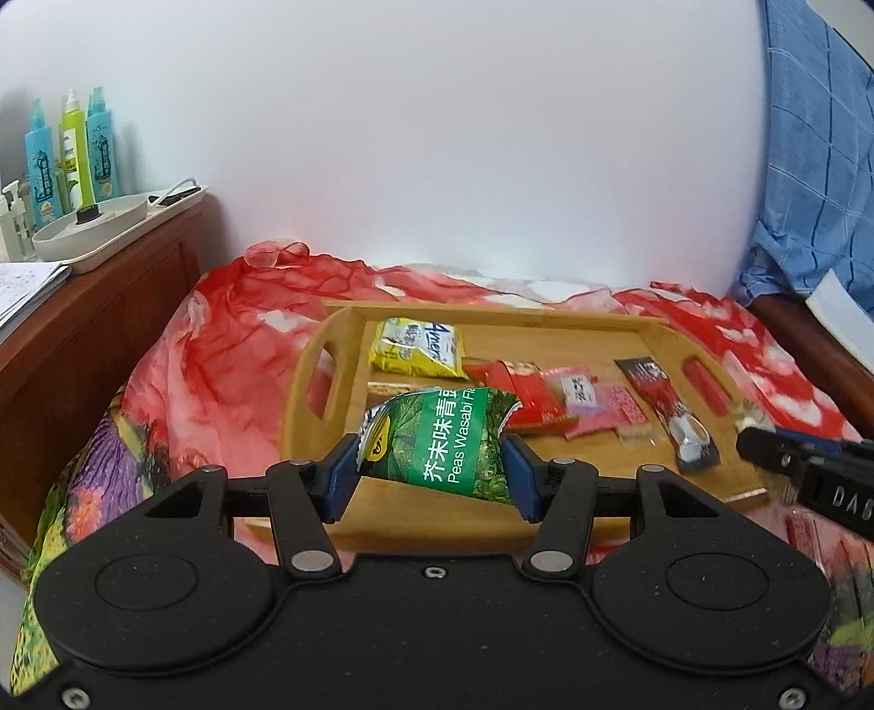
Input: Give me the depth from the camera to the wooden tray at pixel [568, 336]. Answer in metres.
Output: Somewhere near 0.405 metres.
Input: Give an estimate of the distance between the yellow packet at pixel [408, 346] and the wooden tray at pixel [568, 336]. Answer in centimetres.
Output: approx 17.6 centimetres
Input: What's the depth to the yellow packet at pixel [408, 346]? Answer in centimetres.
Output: Close to 33.1 centimetres.
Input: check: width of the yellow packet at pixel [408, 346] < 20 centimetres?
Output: yes
